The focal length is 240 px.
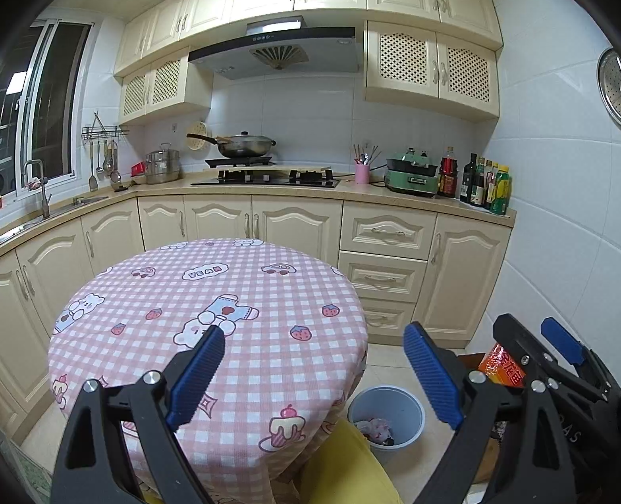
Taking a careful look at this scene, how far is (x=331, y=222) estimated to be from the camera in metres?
1.033

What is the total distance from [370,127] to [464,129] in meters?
0.634

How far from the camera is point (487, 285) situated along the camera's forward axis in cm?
97.4

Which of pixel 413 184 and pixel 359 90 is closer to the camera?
pixel 413 184

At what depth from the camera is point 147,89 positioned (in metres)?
1.177

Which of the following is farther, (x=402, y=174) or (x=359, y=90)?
(x=359, y=90)

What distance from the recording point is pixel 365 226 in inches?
39.75

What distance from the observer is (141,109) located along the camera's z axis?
124.1 centimetres

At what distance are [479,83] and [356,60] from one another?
2.258 ft

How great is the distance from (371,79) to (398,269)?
96.0cm

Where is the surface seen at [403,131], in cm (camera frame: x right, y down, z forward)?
(57.0, -74.9, 130.1)

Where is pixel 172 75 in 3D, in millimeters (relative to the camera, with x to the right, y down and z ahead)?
(-925, -1193, 1118)

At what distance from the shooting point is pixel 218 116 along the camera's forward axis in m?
1.486

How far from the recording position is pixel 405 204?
93.4cm

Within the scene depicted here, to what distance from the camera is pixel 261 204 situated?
106.2cm

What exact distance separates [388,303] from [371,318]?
11.9 centimetres

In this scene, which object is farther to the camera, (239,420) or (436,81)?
(436,81)
